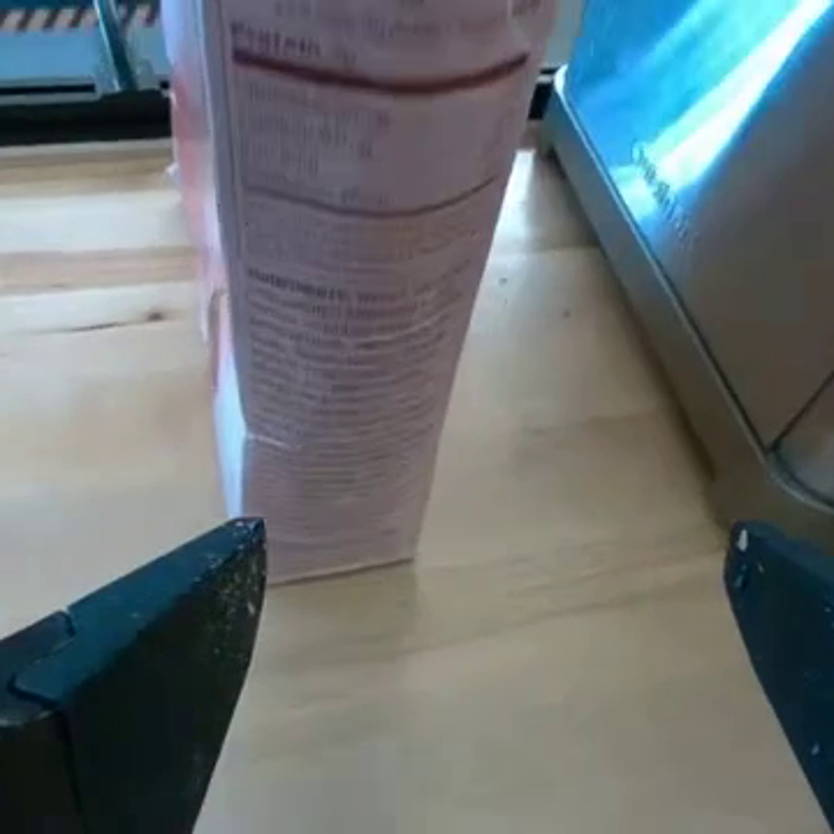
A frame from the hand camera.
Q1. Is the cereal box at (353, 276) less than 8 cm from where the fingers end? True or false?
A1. True.

